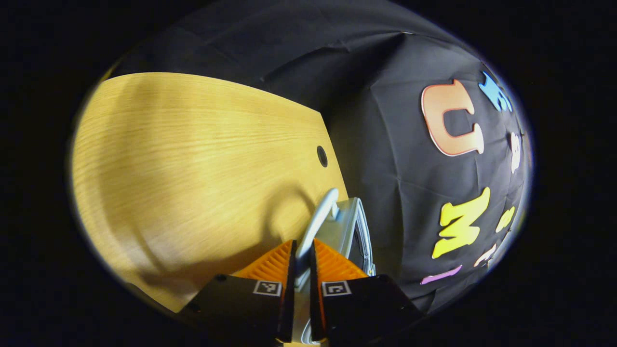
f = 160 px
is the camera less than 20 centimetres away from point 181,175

Yep

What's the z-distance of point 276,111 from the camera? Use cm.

20.5

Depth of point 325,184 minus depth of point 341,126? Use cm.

-9.8

